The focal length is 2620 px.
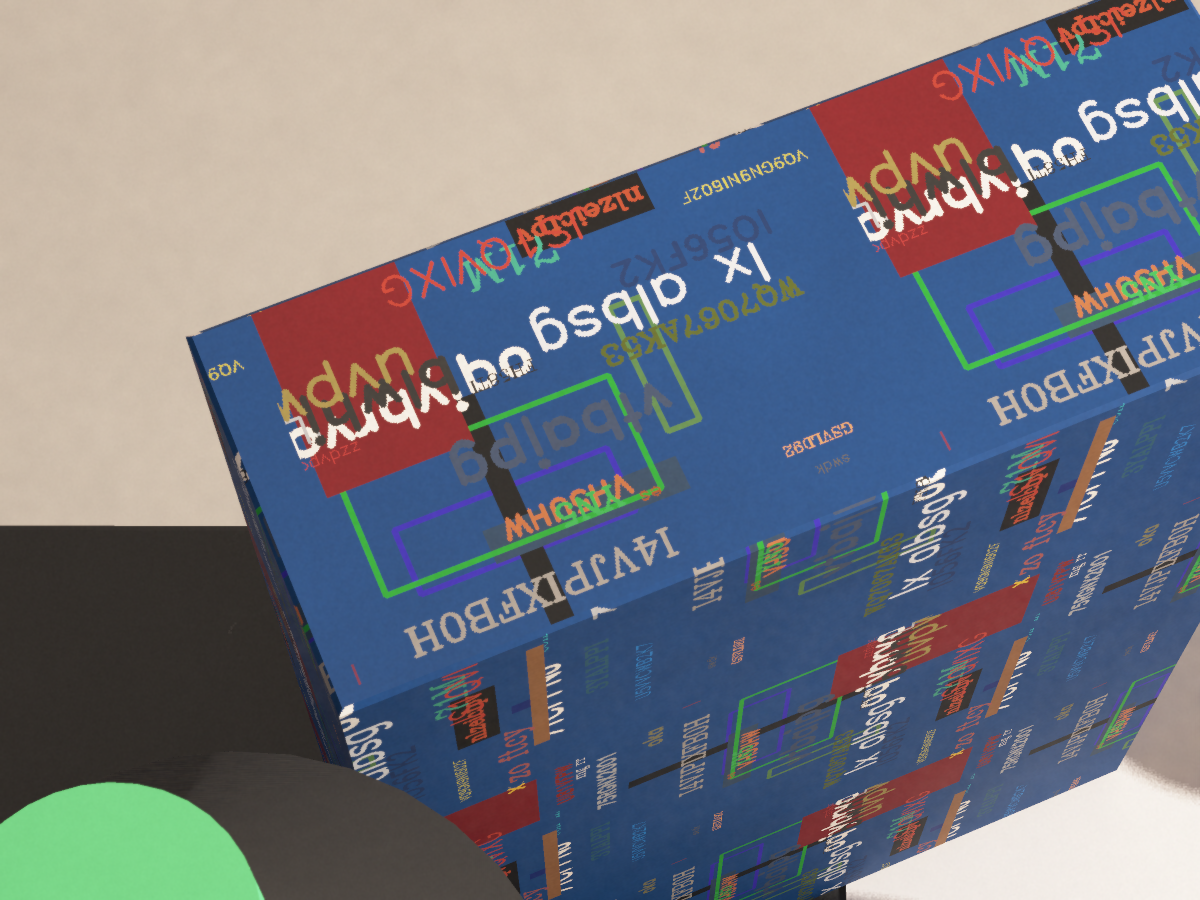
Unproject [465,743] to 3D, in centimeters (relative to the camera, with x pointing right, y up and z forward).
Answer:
(-1.9, -4.2, 37.8)

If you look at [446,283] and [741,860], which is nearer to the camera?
[446,283]

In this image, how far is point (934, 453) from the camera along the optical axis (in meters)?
0.36

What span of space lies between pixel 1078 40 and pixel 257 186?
53.83 inches

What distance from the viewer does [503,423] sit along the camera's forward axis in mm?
365

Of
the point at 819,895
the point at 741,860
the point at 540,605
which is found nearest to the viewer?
the point at 540,605

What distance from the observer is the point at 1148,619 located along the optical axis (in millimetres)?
472

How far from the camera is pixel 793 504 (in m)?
0.36

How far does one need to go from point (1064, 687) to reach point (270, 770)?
212 mm

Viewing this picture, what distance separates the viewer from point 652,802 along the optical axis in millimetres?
444

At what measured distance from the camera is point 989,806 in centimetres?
55.0

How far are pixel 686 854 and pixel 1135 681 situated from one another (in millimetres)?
96

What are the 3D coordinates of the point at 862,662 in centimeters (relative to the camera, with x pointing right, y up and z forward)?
(4.2, -3.4, 42.3)

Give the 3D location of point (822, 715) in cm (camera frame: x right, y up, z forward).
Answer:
(3.7, -4.5, 44.0)

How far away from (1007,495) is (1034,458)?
0.036 ft

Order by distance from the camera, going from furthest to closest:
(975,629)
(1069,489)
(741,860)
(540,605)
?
1. (741,860)
2. (975,629)
3. (1069,489)
4. (540,605)

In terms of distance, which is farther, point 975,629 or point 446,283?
point 975,629

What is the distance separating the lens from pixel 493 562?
14.04 inches

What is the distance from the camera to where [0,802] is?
1.870ft

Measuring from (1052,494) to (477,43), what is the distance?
141.5 cm

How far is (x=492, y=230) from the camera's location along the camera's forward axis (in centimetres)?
37.8

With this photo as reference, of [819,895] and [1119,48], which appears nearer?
[1119,48]

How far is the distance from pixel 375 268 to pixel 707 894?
0.19 meters
